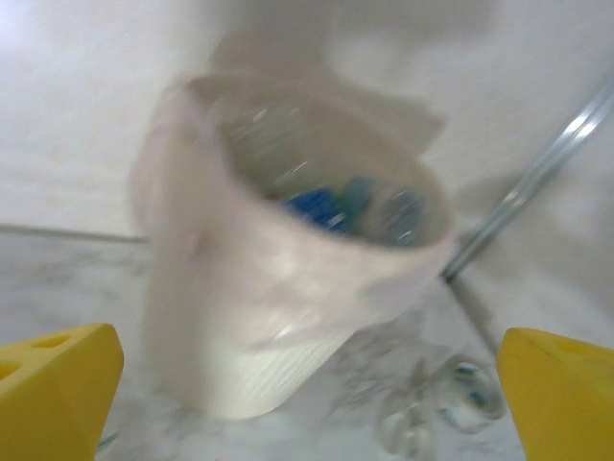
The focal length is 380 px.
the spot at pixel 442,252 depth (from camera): 11.4 in.
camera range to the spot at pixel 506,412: 23.7 in.
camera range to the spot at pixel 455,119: 22.4 in.
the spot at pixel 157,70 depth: 15.9 in.
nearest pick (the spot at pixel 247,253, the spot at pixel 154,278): The spot at pixel 247,253.
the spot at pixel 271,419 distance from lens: 17.4 in.
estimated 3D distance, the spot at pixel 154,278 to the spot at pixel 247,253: 5.3 in.
